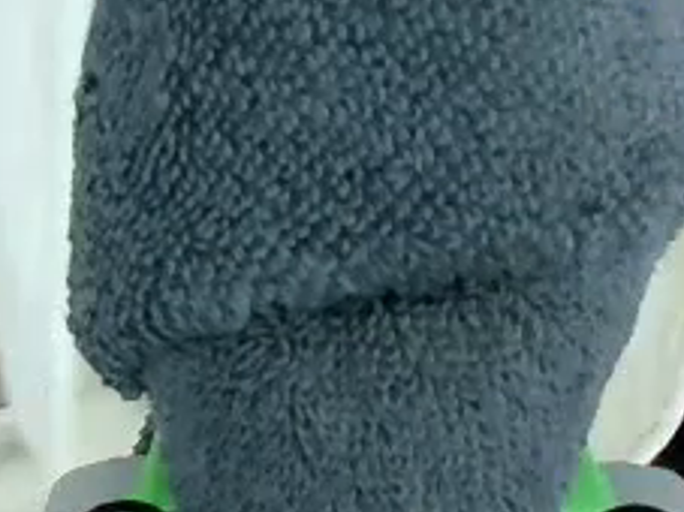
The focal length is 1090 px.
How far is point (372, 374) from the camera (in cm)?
9.4
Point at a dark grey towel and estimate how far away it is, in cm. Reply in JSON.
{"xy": [408, 121], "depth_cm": 9.1}
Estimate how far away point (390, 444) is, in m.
0.094
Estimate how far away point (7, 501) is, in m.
0.384
